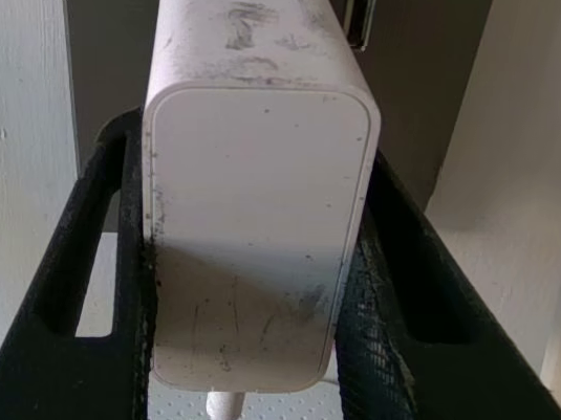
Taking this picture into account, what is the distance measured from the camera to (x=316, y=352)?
11.5cm

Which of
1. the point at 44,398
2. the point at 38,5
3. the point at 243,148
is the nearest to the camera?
the point at 44,398

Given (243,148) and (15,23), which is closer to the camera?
(243,148)

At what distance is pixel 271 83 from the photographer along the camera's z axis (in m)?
0.087

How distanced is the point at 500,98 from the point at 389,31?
4.3cm

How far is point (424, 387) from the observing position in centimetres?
7.8

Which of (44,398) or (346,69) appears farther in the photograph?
(346,69)

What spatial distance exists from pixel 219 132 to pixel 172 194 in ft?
0.038

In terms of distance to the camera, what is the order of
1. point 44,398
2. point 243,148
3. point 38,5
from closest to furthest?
point 44,398 → point 243,148 → point 38,5

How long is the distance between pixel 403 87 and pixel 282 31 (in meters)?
0.066

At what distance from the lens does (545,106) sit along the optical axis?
0.185 m

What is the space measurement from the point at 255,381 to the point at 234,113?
52 millimetres

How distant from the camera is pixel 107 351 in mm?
78

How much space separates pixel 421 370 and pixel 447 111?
0.099 m

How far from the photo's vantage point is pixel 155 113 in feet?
0.284

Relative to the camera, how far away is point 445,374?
79 millimetres

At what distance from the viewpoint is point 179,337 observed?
0.110 meters

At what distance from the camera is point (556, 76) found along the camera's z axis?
18.0 cm

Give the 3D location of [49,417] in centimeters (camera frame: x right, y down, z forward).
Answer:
(-2.4, 2.1, 6.9)

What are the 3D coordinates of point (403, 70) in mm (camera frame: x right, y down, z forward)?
(27, -32, 159)

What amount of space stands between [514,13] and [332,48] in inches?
3.35

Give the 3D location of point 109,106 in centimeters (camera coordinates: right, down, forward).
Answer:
(-4.1, -2.5, 15.7)
